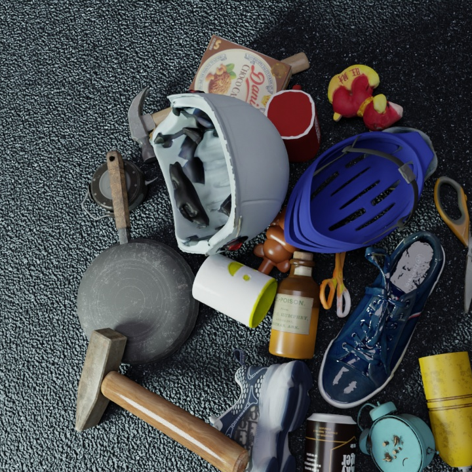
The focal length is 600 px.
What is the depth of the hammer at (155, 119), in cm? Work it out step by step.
Opposite edges: (141, 148), (304, 52)
True span across the line of sight ≈ 32.7 cm
Span in pixels = √((304 - 141)² + (148 - 52)²) = 189 px
Depth = focal length × true span / span in pixels = 600 × 32.7 / 189 = 103.8 cm
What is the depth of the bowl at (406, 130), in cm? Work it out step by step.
Opposite edges: (389, 127), (432, 174)
True span across the line of sight ≈ 10.1 cm
Span in pixels = √((432 - 389)² + (174 - 127)²) = 64 px
Depth = focal length × true span / span in pixels = 600 × 10.1 / 64 = 94.7 cm
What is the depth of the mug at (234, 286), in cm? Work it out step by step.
Opposite edges: (197, 271), (270, 307)
True span across the line of sight ≈ 12.5 cm
Span in pixels = √((270 - 197)² + (307 - 271)²) = 81 px
Depth = focal length × true span / span in pixels = 600 × 12.5 / 81 = 92.6 cm
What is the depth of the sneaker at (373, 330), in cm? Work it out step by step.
Opposite edges: (416, 233), (341, 408)
True span across the line of sight ≈ 27.3 cm
Span in pixels = √((416 - 341)² + (408 - 233)²) = 190 px
Depth = focal length × true span / span in pixels = 600 × 27.3 / 190 = 86.2 cm
